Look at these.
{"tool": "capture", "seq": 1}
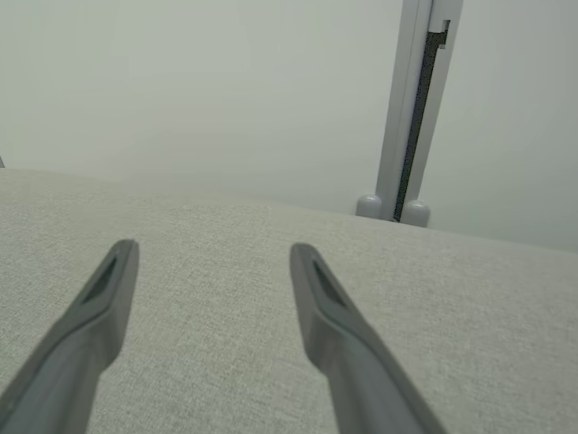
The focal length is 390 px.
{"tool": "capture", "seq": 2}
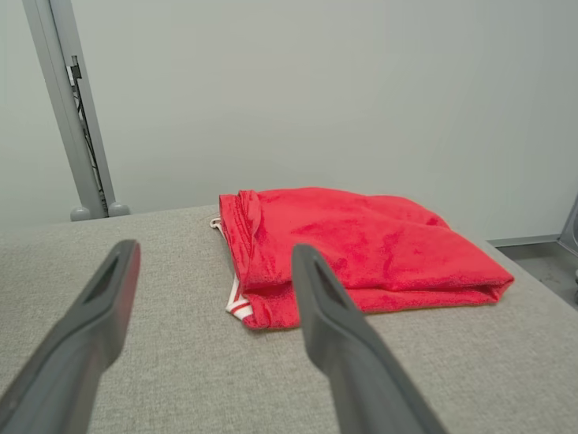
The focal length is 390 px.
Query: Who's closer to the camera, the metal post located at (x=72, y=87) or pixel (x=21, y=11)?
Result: pixel (x=21, y=11)
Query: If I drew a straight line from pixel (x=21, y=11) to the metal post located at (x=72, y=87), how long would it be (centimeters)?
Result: 12.1
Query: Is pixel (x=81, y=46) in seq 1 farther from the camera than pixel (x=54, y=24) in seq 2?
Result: Yes
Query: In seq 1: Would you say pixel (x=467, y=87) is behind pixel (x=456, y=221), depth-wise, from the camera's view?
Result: No
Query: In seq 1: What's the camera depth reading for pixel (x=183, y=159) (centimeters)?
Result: 74.5
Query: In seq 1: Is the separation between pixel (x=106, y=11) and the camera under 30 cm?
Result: No
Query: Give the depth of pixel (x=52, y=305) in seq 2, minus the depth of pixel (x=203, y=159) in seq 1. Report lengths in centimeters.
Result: -46.7
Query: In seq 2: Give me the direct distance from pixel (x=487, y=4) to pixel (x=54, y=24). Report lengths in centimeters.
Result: 67.9
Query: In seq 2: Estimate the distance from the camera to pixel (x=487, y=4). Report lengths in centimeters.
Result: 67.5
